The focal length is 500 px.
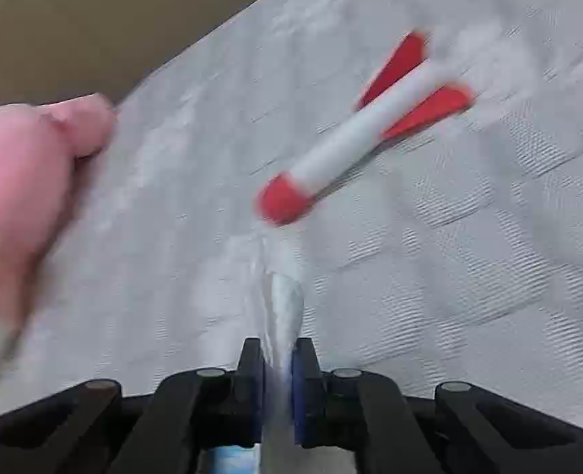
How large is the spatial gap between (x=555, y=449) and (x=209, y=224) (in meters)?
0.403

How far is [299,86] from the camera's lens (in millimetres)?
486

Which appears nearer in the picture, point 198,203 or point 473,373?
point 473,373

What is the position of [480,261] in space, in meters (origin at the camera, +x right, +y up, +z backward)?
(0.105, -0.013, -0.266)

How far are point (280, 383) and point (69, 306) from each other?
0.482 m

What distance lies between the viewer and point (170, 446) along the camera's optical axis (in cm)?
6.7

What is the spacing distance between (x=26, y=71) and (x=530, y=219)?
883mm

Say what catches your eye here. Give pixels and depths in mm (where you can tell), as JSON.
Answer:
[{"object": "mattress", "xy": [577, 250], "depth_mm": 231}, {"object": "white wipe", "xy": [284, 301]}]

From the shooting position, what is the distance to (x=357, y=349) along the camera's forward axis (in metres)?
0.284

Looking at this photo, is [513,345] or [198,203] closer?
[513,345]

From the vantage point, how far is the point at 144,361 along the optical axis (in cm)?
39.8

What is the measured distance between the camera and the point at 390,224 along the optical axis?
32.0cm

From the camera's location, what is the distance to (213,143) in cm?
52.9

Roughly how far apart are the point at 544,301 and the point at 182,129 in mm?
480

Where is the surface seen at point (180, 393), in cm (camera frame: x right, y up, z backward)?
(-2.0, -2.8, -8.6)

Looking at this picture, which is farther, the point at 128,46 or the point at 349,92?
the point at 128,46

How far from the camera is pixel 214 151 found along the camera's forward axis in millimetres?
516

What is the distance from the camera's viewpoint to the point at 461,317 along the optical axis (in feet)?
0.838
